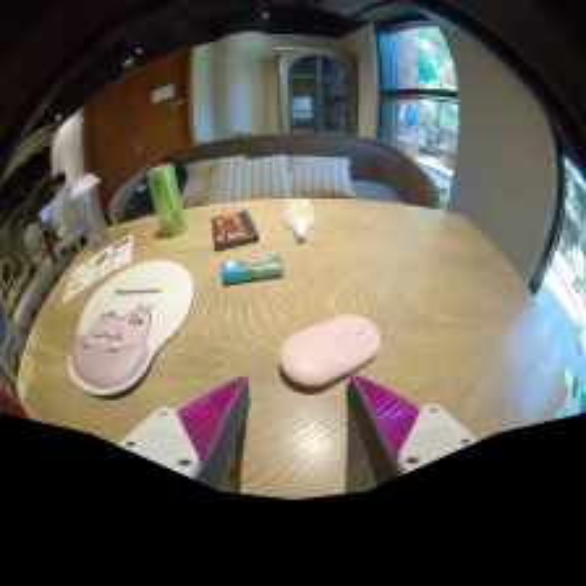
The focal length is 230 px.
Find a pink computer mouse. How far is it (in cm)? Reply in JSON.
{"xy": [325, 351], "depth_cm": 20.0}
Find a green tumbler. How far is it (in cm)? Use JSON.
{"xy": [160, 179], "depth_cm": 33.1}
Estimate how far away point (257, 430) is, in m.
0.166
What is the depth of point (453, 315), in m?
0.248
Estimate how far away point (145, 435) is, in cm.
6.9
